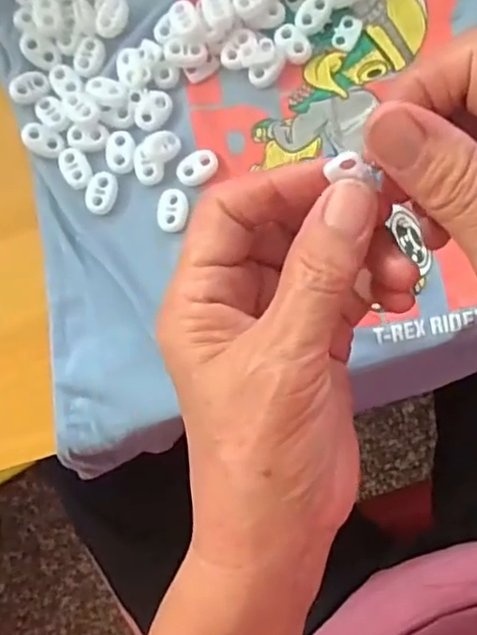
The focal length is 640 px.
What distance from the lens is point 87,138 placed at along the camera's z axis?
13.69 inches

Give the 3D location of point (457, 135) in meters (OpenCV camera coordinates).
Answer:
(0.064, -0.053, 0.186)

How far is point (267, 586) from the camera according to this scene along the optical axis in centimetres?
20.1

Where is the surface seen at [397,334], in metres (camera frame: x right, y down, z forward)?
(0.081, 0.009, 0.319)

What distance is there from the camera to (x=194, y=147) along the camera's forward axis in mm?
345

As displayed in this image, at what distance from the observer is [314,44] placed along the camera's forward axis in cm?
34.2

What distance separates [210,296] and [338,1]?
0.691 feet

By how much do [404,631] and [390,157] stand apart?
26.5cm

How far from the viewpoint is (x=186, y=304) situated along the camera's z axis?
210 millimetres

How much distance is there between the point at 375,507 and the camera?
51.2 centimetres

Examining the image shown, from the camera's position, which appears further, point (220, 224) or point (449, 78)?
point (220, 224)

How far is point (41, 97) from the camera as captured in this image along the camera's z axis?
35.2cm

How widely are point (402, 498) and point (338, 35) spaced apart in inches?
14.05

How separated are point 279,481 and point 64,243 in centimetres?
20.7

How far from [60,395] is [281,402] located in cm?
18.4

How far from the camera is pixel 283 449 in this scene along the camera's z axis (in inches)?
7.39

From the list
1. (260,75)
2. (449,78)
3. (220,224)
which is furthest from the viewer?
(260,75)

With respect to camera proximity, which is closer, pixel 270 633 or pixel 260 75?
pixel 270 633

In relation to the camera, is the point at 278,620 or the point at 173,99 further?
the point at 173,99

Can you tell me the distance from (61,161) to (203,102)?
82 millimetres

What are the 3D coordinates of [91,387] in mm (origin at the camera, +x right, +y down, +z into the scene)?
(-77, 37, 338)

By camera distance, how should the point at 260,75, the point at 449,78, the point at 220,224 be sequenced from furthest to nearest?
the point at 260,75 > the point at 220,224 > the point at 449,78

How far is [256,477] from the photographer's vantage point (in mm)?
189
